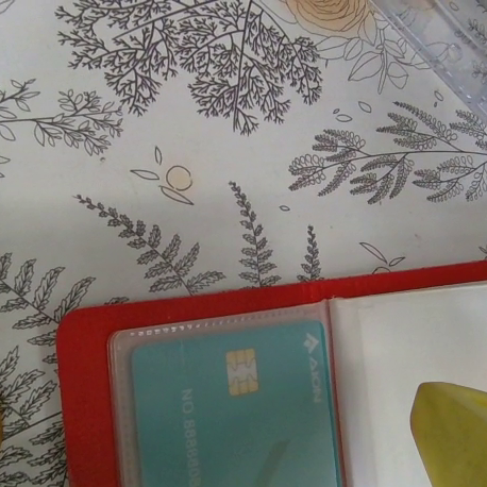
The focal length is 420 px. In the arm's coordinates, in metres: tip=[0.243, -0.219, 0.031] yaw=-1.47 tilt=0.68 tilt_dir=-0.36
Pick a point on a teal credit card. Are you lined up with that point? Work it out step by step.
Teal credit card: at (237, 424)
Spot straight below the gripper: (196, 402)
Error right in the image ≈ 0.011 m
Error up in the image ≈ -0.006 m
Image right, in the arm's axes = (cos(yaw), sin(yaw)) = (cos(-1.47), sin(-1.47)) = (0.101, -0.995)
Image up, in the arm's axes = (-sin(yaw), cos(yaw)) = (0.995, 0.101)
Move = error right · image right + error up · image up = 0.011 · (0.101, -0.995) + (-0.006) · (0.995, 0.101) = (-0.005, -0.012) m
Target = tip + move = (0.243, -0.219) + (-0.005, -0.012) = (0.238, -0.231) m
Length of the move = √((-0.005)² + (-0.012)²) = 0.013 m
Lined up (within 0.02 m)? 0.013 < 0.02, so yes
